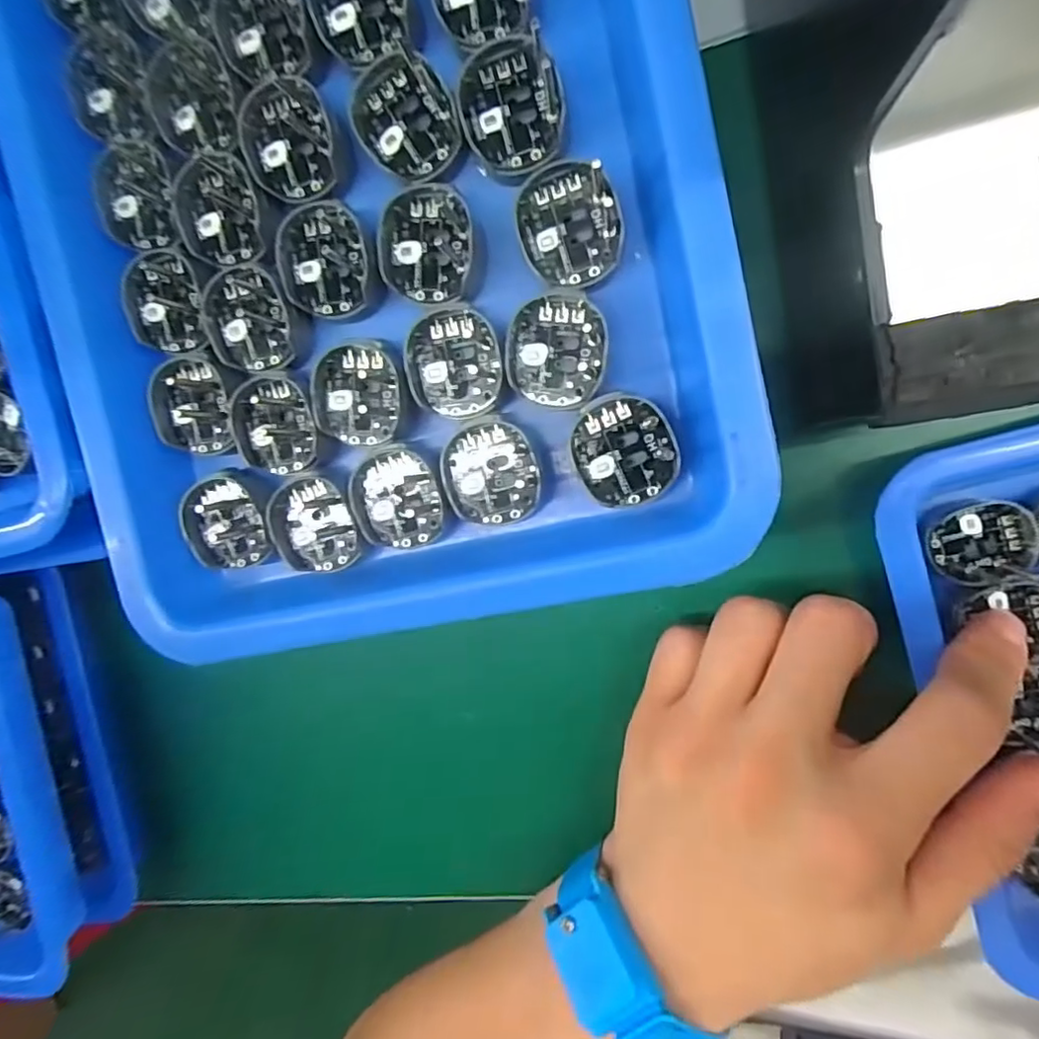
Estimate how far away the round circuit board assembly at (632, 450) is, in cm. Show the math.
Edges: (625, 394), (625, 507)
Actual size ≈ 2.8 cm
Size in pixels = 507 - 394 = 113 px
Focal length ≈ 610 px
Distance from the camera = focal length × actual size / size in pixels = 610 × 2.8 / 113 = 15.1 cm
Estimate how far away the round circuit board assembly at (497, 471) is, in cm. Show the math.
Edges: (490, 417), (490, 526)
Actual size ≈ 2.8 cm
Size in pixels = 526 - 417 = 109 px
Distance from the camera = focal length × actual size / size in pixels = 610 × 2.8 / 109 = 15.7 cm
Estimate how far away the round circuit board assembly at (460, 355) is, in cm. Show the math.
Edges: (455, 306), (455, 419)
Actual size ≈ 2.9 cm
Size in pixels = 419 - 306 = 113 px
Distance from the camera = focal length × actual size / size in pixels = 610 × 2.9 / 113 = 15.7 cm
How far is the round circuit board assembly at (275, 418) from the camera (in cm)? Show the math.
Edges: (279, 372), (279, 475)
Actual size ≈ 2.8 cm
Size in pixels = 475 - 372 = 103 px
Distance from the camera = focal length × actual size / size in pixels = 610 × 2.8 / 103 = 16.6 cm
